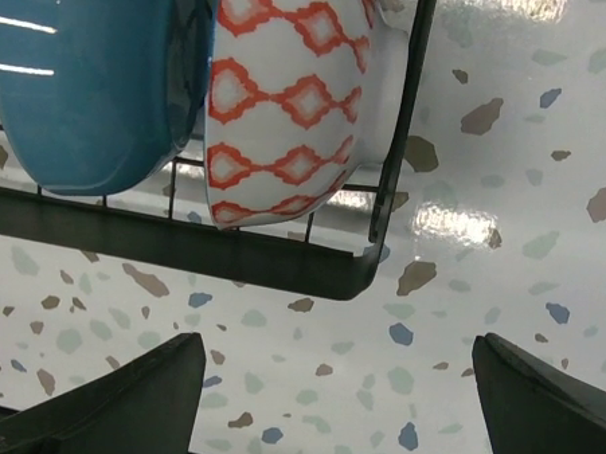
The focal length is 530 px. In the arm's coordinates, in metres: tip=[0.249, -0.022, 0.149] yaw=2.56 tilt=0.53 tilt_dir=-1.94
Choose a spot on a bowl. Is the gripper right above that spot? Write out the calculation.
Bowl: at (308, 59)
Going straight down, the gripper lands at: (369, 231)
Offset right in the image: about -0.011 m
Offset up in the image: about 0.075 m
Image right, in the arm's axes = (cos(yaw), sin(yaw)) = (cos(2.56), sin(2.56)) = (-0.836, 0.549)
Image up, in the arm's axes = (-sin(yaw), cos(yaw)) = (-0.549, -0.836)
Move = offset right * image right + offset up * image up = -0.011 * (-0.836, 0.549) + 0.075 * (-0.549, -0.836) = (-0.032, -0.069) m
Goal = tip + move = (0.249, -0.022) + (-0.032, -0.069) = (0.217, -0.091) m
Length of the move = sqrt((-0.032)^2 + (-0.069)^2) = 0.076 m
Lined up (within 0.02 m)? 0.076 >= 0.02, so no
